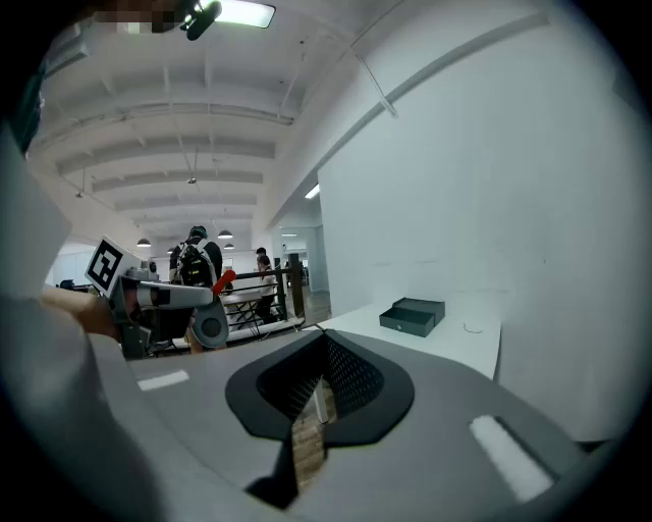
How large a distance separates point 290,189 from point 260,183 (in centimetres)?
237.6

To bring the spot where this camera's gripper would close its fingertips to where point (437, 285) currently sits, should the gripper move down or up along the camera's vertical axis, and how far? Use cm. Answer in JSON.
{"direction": "down", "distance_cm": 9.6}

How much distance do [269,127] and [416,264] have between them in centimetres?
313.7

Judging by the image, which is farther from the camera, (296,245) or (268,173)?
(296,245)

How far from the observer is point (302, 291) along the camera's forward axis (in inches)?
99.25

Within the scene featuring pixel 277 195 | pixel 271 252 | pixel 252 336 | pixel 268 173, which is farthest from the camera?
pixel 271 252

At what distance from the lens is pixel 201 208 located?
13.474 ft

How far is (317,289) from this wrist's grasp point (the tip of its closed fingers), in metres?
4.656

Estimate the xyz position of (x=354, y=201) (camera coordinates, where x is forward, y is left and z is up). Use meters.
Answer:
(1.153, -0.209, 0.434)

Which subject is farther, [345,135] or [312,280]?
[312,280]

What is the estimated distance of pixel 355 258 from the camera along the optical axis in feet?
3.944

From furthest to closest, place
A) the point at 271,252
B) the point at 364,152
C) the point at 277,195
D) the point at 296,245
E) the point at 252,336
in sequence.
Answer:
the point at 296,245 > the point at 271,252 > the point at 277,195 > the point at 252,336 > the point at 364,152

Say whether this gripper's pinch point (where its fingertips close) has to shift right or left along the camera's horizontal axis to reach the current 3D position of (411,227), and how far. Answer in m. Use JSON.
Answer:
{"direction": "right", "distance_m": 0.476}

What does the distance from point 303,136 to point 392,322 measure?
2.234 meters

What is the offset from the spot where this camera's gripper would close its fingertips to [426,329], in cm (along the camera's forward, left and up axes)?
(43.4, -41.9, -25.0)

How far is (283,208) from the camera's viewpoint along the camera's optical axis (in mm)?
2665

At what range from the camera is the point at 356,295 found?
1.215 metres

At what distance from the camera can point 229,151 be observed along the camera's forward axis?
238.9cm

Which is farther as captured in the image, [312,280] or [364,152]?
[312,280]

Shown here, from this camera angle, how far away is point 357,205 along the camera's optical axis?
3.704 feet

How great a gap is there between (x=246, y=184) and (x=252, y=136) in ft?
5.835

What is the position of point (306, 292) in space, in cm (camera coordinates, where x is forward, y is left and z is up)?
(467.6, 65.3, -109.1)

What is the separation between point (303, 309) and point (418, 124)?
264.2 cm

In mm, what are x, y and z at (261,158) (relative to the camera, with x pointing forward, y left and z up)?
(2973, 1485, 2219)

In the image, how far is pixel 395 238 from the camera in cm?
88.2

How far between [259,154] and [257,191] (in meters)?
1.815

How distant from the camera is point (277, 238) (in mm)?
4288
